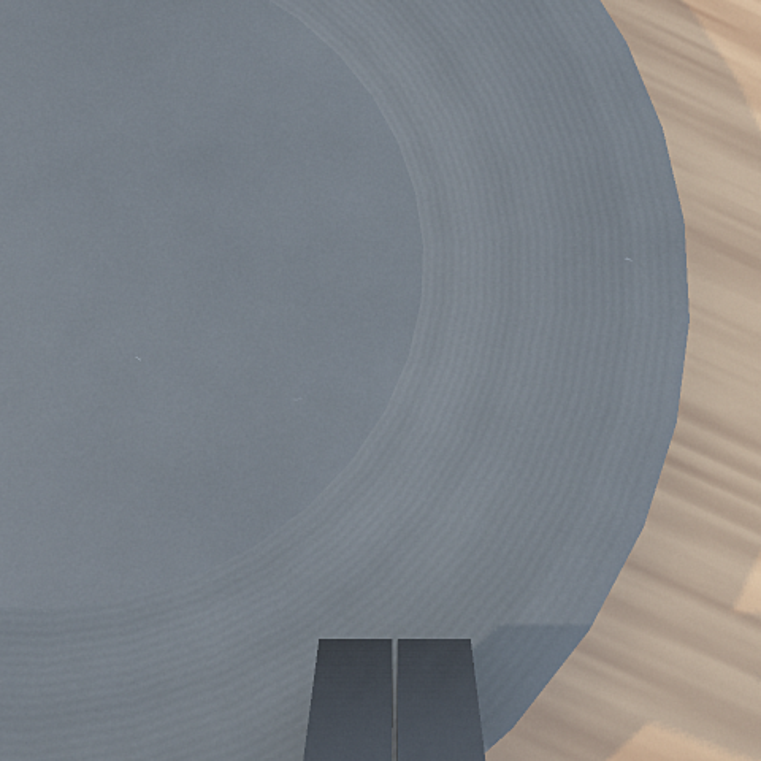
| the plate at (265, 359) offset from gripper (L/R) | Left by 1 inch. |
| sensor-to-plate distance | 7 inches. |
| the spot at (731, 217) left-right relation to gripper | Right. |
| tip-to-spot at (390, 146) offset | Left by 0 inches, up by 3 inches, forward by 4 inches. |
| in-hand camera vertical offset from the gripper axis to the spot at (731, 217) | Up by 2 inches. |
